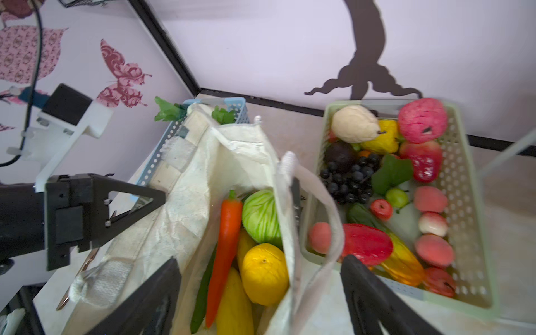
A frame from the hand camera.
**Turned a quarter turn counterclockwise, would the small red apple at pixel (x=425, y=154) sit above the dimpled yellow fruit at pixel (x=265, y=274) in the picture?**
Yes

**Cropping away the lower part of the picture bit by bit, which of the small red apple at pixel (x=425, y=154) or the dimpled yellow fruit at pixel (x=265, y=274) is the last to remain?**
The small red apple

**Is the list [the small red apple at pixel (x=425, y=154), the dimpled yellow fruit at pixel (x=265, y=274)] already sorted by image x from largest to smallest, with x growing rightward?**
Yes

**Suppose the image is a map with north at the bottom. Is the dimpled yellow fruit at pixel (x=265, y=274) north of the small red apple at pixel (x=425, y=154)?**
Yes

